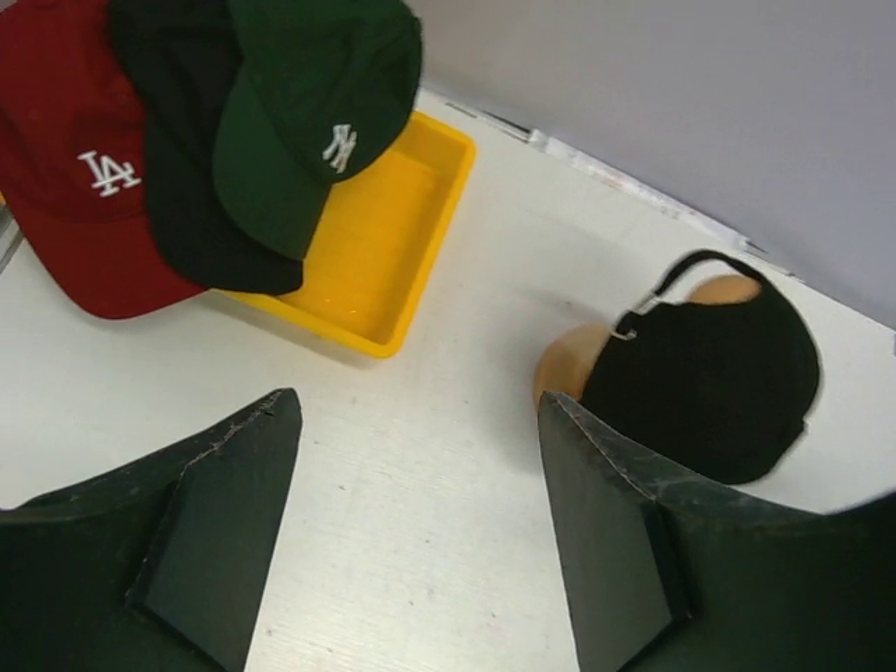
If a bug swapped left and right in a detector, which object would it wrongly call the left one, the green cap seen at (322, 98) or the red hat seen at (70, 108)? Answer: the green cap
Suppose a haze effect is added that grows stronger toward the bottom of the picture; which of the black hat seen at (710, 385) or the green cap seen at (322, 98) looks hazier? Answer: the black hat
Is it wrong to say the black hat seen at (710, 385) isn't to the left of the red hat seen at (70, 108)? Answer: no
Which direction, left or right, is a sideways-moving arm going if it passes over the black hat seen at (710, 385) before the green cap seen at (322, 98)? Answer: left
